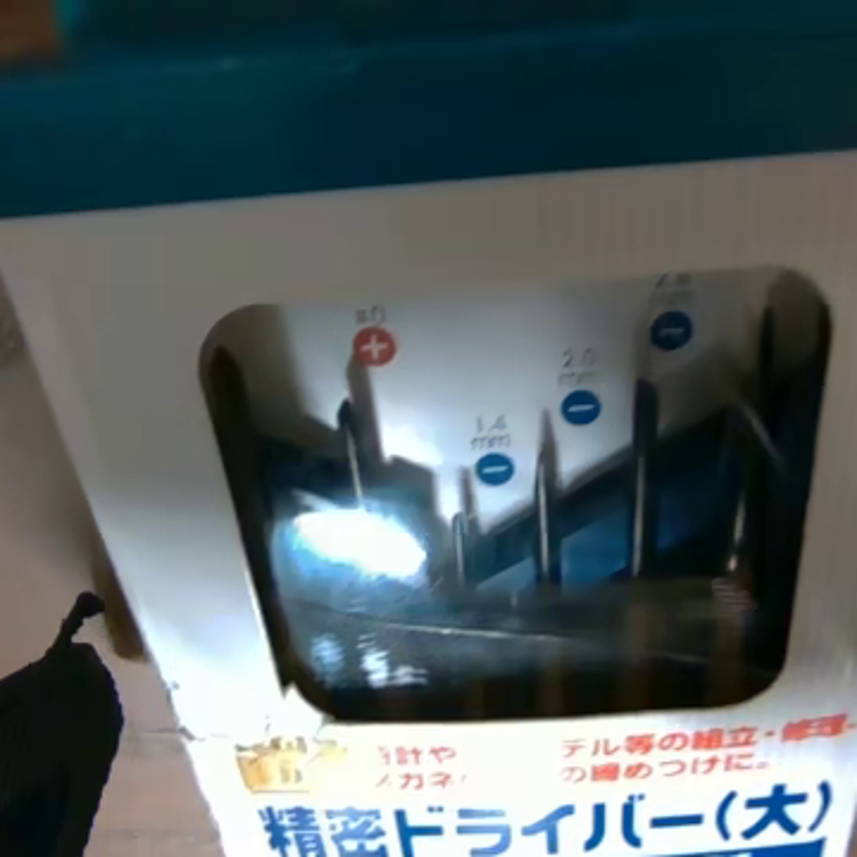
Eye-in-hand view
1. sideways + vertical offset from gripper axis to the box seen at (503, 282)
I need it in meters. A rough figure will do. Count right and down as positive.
[0.00, -0.06]
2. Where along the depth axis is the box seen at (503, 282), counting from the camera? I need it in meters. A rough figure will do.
0.06
